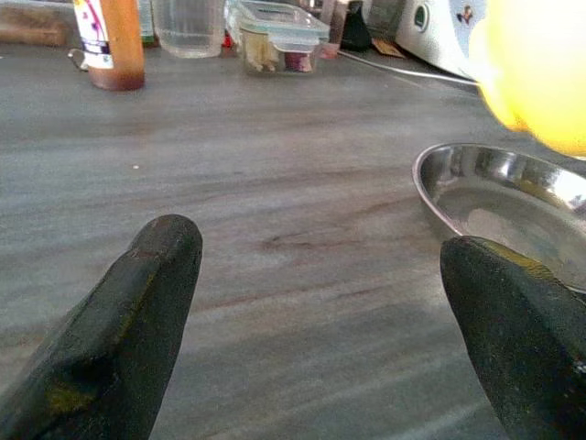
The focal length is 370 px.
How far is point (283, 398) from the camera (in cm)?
14.3
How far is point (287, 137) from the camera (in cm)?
32.3
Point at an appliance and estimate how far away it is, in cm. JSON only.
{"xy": [434, 29], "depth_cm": 52.1}
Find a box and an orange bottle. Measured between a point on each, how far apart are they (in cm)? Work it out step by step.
Box: pixel (277, 37), depth ≈ 40.3 cm
Orange bottle: pixel (108, 25), depth ≈ 31.4 cm
Offset across the image ≈ 14.4 cm
Depth offset = 40.3 - 31.4 = 8.9 cm
Distance = √(offset across the image² + depth offset²) = √(14.4² + 8.9²) = 16.9 cm
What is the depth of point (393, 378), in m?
0.156
